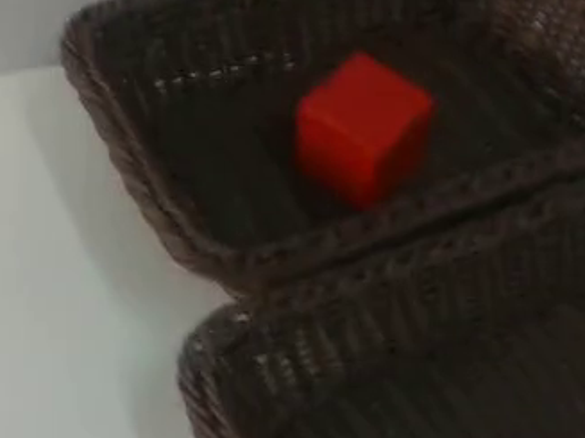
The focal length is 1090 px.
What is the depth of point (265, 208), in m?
0.56
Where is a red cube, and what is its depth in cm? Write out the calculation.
Pixel: (364, 120)
Edges: (326, 185), (398, 74)
Apparent span = sqrt((398 - 326)^2 + (185 - 74)^2) = 132 px
Real span: about 6.6 cm
Depth = focal length * real span / apparent span = 1090 * 6.6 / 132 = 54.5 cm
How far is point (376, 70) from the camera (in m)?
0.55
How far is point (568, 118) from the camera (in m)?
0.61
